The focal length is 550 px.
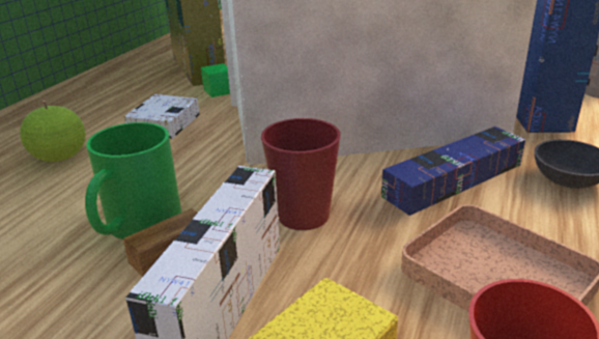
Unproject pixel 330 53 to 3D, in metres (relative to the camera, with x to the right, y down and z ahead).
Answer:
(0.036, -0.134, 0.641)

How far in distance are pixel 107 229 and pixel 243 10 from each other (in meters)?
0.27

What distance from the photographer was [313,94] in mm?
663

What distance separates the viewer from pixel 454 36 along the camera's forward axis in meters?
0.65

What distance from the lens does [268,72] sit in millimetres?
641

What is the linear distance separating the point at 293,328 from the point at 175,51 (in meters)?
0.74

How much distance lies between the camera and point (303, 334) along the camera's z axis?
1.296ft

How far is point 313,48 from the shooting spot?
63.5 cm

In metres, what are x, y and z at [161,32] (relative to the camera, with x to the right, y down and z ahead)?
(-0.286, -0.286, 1.188)

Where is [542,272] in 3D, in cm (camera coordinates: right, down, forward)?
(22.4, 9.5, 49.4)

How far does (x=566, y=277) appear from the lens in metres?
0.49

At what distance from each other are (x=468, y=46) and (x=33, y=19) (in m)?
0.66

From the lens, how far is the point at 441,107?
27.50 inches

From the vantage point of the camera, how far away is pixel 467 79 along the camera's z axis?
68.5 centimetres

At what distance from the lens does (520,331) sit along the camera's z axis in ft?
1.28
